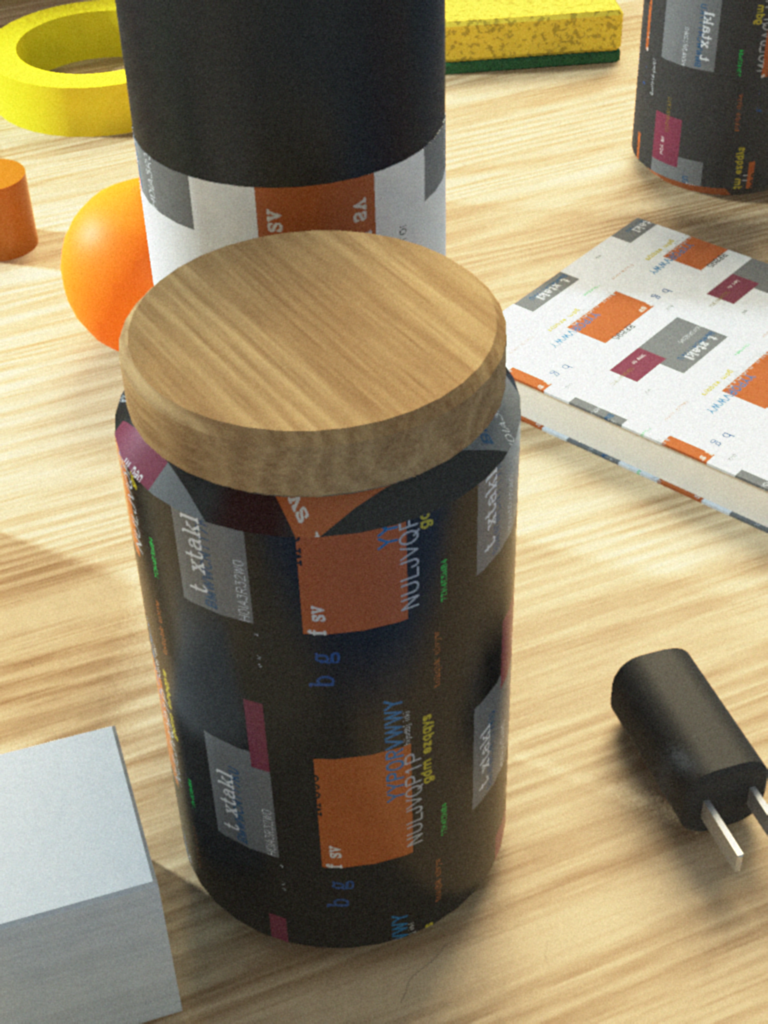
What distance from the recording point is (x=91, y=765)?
1.140 feet

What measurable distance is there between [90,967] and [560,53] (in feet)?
1.80

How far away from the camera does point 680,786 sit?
379mm

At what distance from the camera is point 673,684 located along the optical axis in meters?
0.40

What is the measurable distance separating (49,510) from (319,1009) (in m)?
0.21

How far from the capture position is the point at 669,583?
18.15 inches

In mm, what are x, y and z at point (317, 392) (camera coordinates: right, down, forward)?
(-12, -22, 278)

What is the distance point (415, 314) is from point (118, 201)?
0.26 m

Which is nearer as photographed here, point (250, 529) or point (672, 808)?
point (250, 529)

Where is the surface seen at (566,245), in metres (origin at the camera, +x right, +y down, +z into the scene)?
(0.074, -0.107, 0.618)

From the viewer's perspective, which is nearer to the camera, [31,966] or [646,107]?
[31,966]

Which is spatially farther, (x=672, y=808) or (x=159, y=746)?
(x=159, y=746)

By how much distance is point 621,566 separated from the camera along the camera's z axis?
18.40 inches

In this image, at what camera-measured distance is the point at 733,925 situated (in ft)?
1.20

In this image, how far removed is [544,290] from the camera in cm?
56.0

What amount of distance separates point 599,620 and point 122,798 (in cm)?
16.6

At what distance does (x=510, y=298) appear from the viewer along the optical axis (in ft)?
1.93
